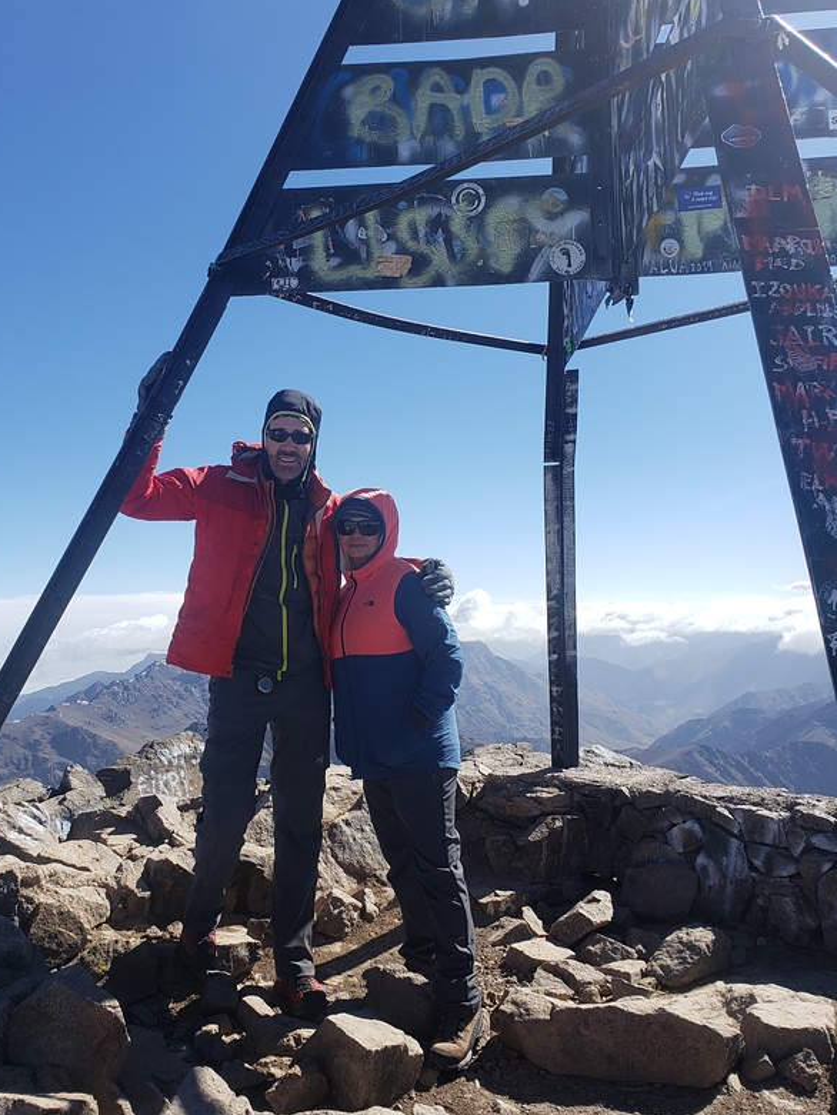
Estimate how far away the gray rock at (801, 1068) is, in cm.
358.6
